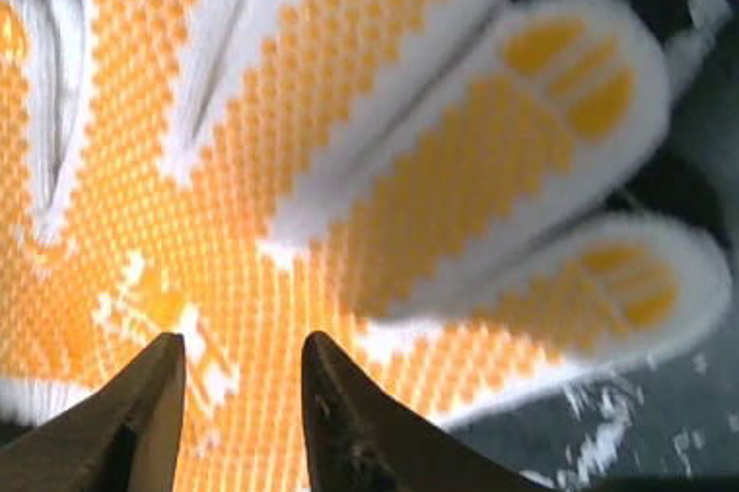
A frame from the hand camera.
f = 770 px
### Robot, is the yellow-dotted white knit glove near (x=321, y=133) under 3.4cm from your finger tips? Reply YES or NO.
NO

